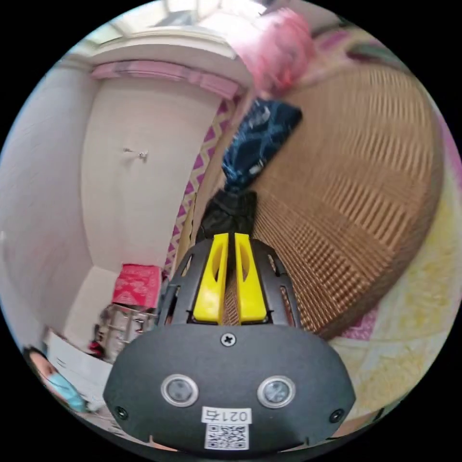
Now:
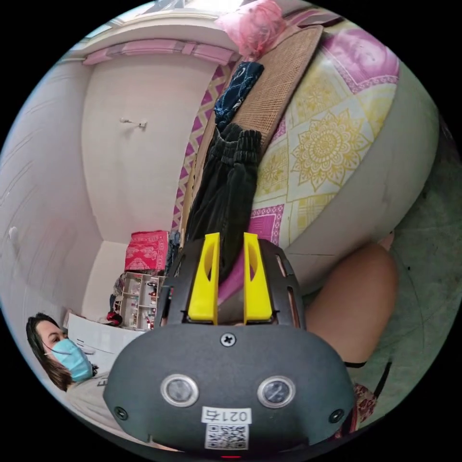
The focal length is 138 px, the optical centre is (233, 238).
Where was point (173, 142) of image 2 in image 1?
[173, 178]
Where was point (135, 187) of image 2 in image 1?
[130, 219]
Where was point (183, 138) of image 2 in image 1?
[183, 175]
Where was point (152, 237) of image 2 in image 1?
[143, 271]
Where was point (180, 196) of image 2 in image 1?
[176, 234]
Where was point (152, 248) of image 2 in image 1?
[143, 283]
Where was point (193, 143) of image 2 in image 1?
[193, 181]
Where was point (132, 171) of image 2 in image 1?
[128, 202]
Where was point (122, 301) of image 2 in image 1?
[107, 332]
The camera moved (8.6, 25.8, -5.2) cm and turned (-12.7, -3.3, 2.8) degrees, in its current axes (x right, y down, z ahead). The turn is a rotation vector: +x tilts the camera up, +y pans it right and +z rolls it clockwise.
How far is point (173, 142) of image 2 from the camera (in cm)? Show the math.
In image 1: (173, 178)
Lens distortion: too large to triangulate
Depth by eye: about 184.3 cm
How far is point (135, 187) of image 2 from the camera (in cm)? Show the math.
In image 1: (130, 219)
Lens distortion: too large to triangulate
Depth by eye: about 228.0 cm
